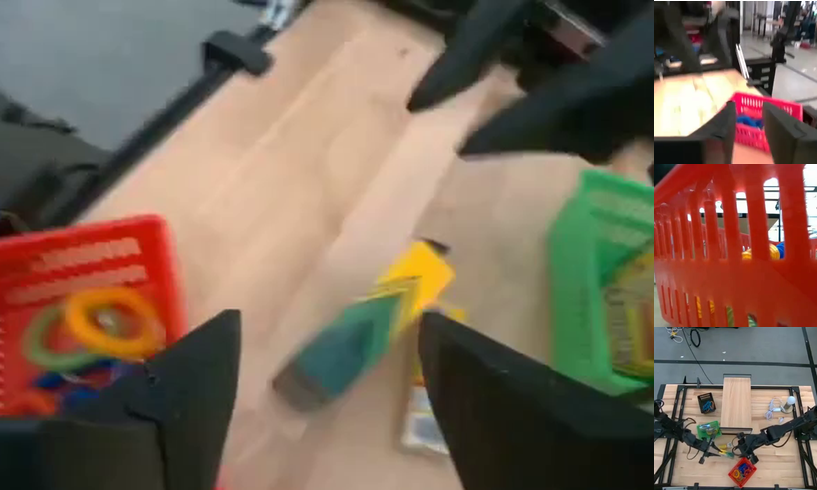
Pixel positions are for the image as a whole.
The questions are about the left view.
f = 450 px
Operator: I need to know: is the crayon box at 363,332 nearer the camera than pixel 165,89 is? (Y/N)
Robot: Y
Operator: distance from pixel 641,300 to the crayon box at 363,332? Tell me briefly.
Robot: roughly 16.7 cm
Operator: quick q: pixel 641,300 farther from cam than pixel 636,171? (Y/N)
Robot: N
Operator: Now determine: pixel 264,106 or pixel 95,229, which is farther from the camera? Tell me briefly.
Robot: Pixel 264,106, by depth.
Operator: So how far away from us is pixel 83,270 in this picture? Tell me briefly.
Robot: It's about 24.2 cm away.
